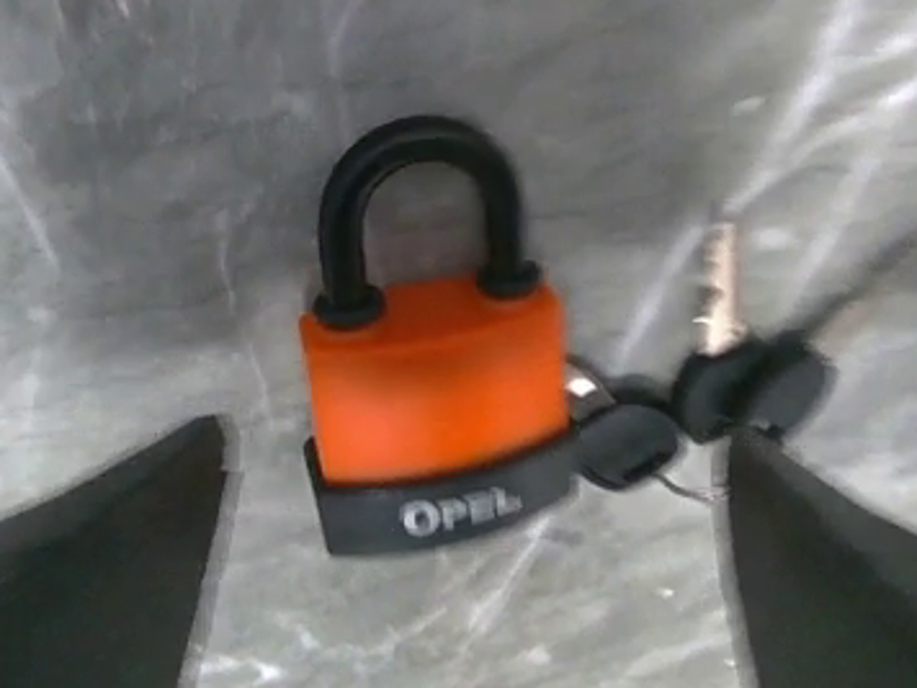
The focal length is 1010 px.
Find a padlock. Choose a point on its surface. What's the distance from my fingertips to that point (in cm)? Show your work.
Where the fingertips would meet: at (474, 448), depth ≈ 14.9 cm
Padlock: at (441, 444), depth ≈ 16.2 cm
Ahead = object depth - fingertip depth = 16.2 - 14.9 = 1.3 cm
Right of the fingertips ≈ -0.6 cm
Down from the fingertips ≈ 0.1 cm
Straight-line distance = sqrt(ahead^2 + right^2 + down^2) = sqrt(1.3^2 + (-0.6)^2 + 0.1^2) = 1.4 cm
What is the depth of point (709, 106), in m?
0.167
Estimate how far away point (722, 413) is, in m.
0.203
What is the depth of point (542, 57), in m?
0.153
